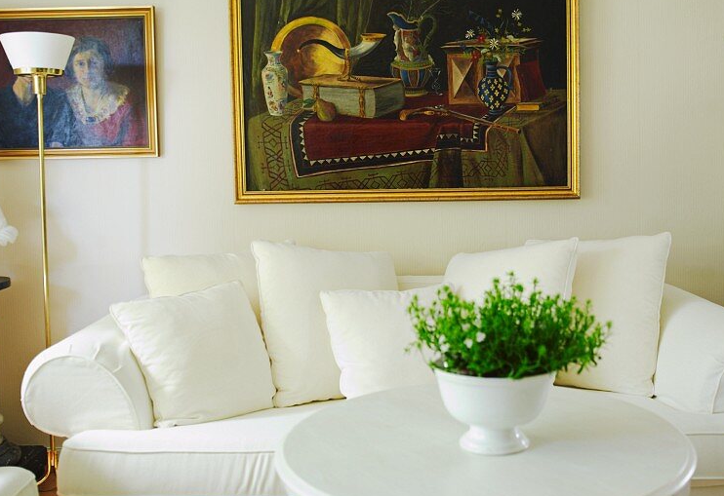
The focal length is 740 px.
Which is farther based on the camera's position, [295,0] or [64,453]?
[295,0]

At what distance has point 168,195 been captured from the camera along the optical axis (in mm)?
3289

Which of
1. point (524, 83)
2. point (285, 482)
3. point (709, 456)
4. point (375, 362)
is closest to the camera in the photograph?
point (285, 482)

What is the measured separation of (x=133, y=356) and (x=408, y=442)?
1155 mm

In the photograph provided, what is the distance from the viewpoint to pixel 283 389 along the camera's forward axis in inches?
104

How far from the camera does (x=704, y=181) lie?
10.4 feet

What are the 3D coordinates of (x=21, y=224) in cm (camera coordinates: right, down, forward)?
(-148, -10, 336)

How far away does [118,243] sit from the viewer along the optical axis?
3.32m

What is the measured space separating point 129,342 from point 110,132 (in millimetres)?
1204

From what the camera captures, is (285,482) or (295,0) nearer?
(285,482)

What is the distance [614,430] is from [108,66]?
2581 mm

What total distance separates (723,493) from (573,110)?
1.65 meters

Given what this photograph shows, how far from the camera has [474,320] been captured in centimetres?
150

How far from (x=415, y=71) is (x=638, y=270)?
1.26 meters

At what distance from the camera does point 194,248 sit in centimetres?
332

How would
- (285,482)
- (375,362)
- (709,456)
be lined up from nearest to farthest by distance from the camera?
(285,482)
(709,456)
(375,362)

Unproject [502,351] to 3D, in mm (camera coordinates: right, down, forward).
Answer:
(275, 201, 1437)

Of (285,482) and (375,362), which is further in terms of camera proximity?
(375,362)

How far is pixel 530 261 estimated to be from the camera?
8.68 ft

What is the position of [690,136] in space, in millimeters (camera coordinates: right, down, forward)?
(1440, -488, 3154)

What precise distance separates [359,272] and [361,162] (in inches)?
23.6

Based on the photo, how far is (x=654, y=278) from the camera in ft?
8.52

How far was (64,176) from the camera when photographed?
3.32m
